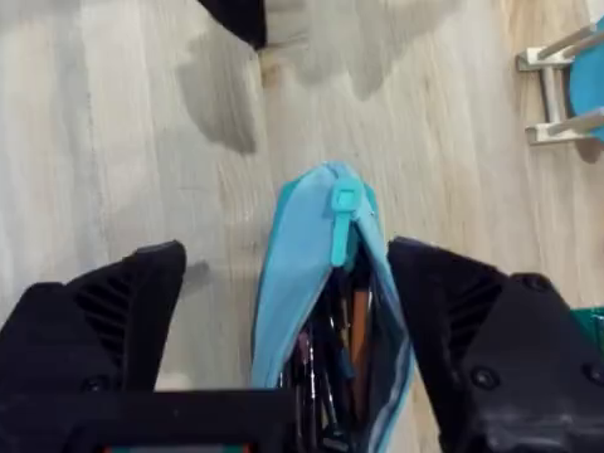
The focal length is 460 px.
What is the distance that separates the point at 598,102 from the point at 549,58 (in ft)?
0.183

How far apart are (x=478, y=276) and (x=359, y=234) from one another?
0.477 ft

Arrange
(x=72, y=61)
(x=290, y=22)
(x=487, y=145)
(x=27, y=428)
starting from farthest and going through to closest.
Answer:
(x=487, y=145), (x=290, y=22), (x=72, y=61), (x=27, y=428)

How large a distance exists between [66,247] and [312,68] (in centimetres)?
24.5

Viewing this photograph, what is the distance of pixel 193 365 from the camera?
1.175ft

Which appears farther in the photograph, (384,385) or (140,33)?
(140,33)

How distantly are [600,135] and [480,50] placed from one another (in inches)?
4.90

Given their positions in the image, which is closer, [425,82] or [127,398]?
[127,398]

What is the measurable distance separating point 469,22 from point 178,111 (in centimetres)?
27.2

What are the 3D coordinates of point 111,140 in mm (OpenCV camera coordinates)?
(-150, -68, 356)

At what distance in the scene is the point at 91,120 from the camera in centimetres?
35.4

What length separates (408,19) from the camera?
408 mm

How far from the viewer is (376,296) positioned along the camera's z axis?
1.089 feet

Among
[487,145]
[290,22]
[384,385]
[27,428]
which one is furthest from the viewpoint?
[487,145]

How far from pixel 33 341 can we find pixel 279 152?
28.4 cm

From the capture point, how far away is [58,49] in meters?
0.352

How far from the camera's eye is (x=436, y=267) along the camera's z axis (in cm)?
16.4

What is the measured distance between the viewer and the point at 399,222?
0.396 metres

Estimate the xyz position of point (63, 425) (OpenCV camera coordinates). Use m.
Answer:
(-0.047, 0.040, 0.090)

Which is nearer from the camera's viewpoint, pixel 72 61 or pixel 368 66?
pixel 72 61

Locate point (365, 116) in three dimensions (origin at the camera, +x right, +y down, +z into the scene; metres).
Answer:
(0.054, -0.094, 0.395)

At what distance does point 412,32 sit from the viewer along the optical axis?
1.338 ft

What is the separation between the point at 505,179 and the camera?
1.365 ft
